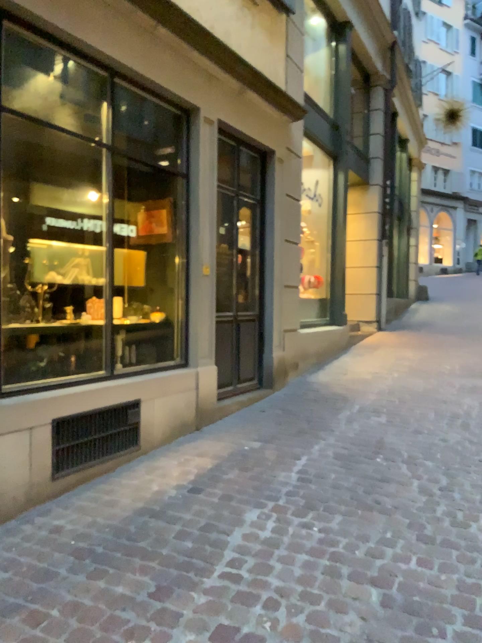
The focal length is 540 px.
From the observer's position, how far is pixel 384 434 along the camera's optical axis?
396cm

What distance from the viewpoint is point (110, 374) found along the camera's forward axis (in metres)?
3.51

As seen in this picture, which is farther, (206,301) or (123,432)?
(206,301)

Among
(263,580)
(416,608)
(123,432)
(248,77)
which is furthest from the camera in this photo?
(248,77)

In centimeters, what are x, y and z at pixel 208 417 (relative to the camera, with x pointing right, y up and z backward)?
(-26, -83, -440)

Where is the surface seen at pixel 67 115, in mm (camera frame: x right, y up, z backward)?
(-1046, 1207, -3279)

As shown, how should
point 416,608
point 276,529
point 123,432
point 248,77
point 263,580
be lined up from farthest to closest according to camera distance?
point 248,77 → point 123,432 → point 276,529 → point 263,580 → point 416,608

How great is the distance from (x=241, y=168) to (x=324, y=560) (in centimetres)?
338

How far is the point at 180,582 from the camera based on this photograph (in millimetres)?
2182

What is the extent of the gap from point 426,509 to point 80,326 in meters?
2.41

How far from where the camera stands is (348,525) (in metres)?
2.64

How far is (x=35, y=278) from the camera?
3.39 m

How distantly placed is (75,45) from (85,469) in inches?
98.1

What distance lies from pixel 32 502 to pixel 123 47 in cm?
274

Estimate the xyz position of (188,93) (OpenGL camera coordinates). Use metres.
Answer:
(-0.39, 1.65, -4.03)

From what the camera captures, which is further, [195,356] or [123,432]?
[195,356]

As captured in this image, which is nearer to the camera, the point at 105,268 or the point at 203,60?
the point at 105,268

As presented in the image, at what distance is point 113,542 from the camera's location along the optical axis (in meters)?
2.48

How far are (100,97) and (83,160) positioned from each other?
41 centimetres

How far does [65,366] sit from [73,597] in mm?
1617

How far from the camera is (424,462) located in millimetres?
3428

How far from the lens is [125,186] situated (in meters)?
4.42

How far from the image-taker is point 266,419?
443 cm
